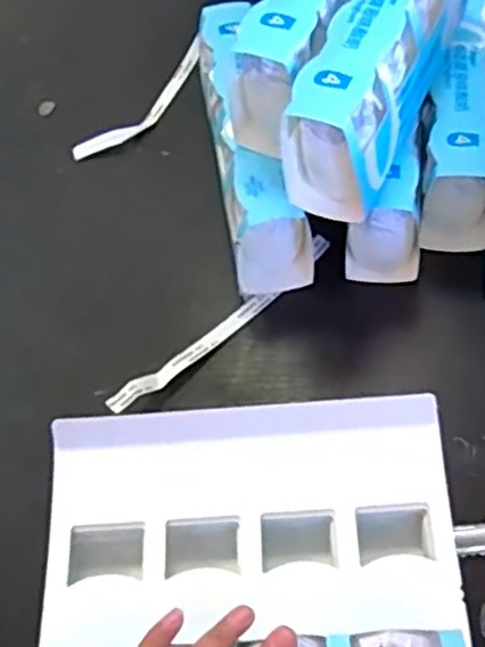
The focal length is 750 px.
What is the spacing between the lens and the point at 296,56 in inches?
21.53

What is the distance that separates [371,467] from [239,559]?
109 mm

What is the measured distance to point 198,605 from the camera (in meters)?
0.48

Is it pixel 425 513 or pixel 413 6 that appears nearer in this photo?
pixel 425 513

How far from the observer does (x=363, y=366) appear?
62.1 cm

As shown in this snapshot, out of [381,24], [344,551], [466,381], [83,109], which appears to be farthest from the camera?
[83,109]

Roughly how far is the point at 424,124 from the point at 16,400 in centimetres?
41.3

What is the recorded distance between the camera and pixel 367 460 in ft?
1.68

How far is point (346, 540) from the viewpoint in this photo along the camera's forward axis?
498mm

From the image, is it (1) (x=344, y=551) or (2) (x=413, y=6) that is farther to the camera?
(2) (x=413, y=6)

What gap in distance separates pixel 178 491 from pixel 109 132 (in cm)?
40.6

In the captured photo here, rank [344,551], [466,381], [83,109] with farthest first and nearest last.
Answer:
[83,109], [466,381], [344,551]

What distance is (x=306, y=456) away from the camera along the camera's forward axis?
20.40 inches

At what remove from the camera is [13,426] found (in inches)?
24.27

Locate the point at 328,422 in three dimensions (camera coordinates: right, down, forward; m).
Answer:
(0.060, 0.069, 0.523)

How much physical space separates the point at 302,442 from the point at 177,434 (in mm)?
88

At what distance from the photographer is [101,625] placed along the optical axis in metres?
0.48

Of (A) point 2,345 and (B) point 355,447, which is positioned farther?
(A) point 2,345

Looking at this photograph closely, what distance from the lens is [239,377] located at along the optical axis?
621mm

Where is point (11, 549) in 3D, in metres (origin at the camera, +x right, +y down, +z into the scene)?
(-0.172, 0.170, 0.575)

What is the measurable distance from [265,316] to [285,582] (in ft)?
0.81

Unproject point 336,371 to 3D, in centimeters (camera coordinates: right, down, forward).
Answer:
(7.8, 4.0, 61.9)

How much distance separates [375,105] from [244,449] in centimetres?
26.0
